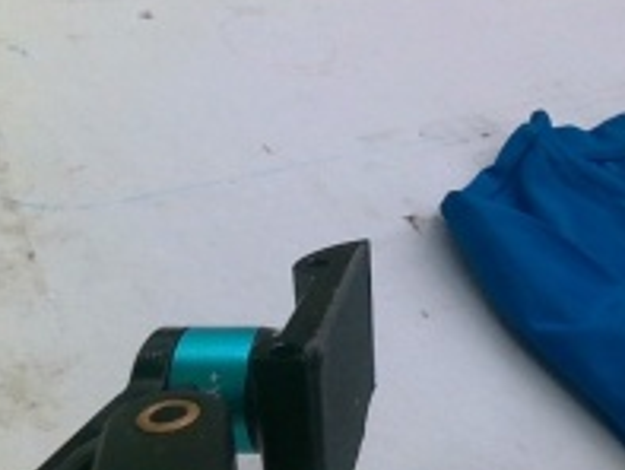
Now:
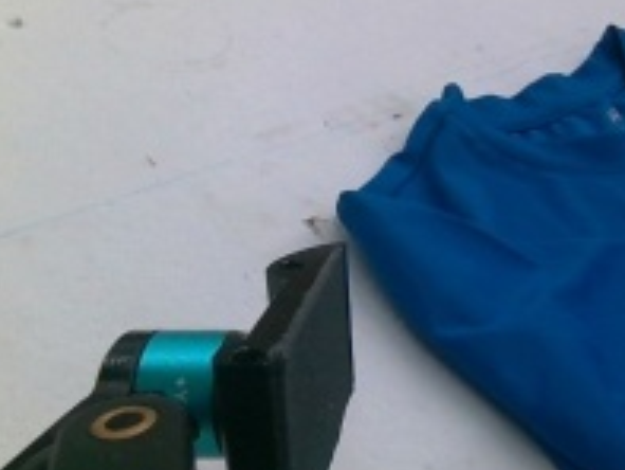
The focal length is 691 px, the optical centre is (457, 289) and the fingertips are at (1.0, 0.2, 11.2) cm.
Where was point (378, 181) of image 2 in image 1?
[471, 189]
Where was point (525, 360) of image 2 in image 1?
[614, 359]
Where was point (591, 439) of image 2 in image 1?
out of view
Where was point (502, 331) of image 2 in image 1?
[594, 331]
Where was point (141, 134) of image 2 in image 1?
[258, 125]
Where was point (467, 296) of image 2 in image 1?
[562, 298]
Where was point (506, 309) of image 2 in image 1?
[594, 313]
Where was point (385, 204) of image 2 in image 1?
[488, 207]
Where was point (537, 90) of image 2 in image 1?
[613, 126]
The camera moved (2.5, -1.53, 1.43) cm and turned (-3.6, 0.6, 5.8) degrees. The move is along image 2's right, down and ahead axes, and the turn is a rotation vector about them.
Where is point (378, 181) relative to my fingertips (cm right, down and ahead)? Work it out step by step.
In image 1: (471, 189)
Lens distortion: small
Corrected for the turn = (471, 189) rotated by (3.6, -0.6, -5.8) degrees = (451, 144)
Shift in x = 451 - 378 = 73 px
Pixels from centre = 451 - 457 = -6 px
Depth = (focal length * move right - pixels from centre * move ahead) / shift = (691 * 2.5 - (-6) * 1.43) / 73 = (1727.5 - (-8.58)) / 73 = 1736.08 / 73 = 23.8 cm
Right of the camera = (x - centre x) * depth / focal length = (378 - 457) * 23.8 / 691 = -2.7 cm
Down from the camera = (y - centre y) * depth / focal length = (181 - 289) * 23.8 / 691 = -3.7 cm
From the fingertips = (right, down, depth) - fingertips = (-2.7, -3.7, 23.8) - (1.0, 0.2, 11.2) = (-3.7, -3.9, 12.6) cm
Between the fingers? no
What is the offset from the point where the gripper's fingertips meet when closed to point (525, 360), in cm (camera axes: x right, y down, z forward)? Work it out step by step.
In image 1: (614, 359)
Lens distortion: small
Corrected for the turn = (614, 359) rotated by (3.6, -0.6, -5.8) degrees = (610, 300)
Shift in x = 610 - 525 = 85 px
Pixels from centre = 610 - 457 = 153 px
Depth = (focal length * move right - pixels from centre * move ahead) / shift = (691 * 2.5 - 153 * 1.43) / 85 = (1727.5 - 218.79) / 85 = 1508.71 / 85 = 17.7 cm
Right of the camera = (x - centre x) * depth / focal length = (525 - 457) * 17.7 / 691 = 1.7 cm
Down from the camera = (y - centre y) * depth / focal length = (360 - 289) * 17.7 / 691 = 1.8 cm
From the fingertips = (right, down, depth) - fingertips = (1.7, 1.8, 17.7) - (1.0, 0.2, 11.2) = (0.7, 1.6, 6.5) cm
Between the fingers? no
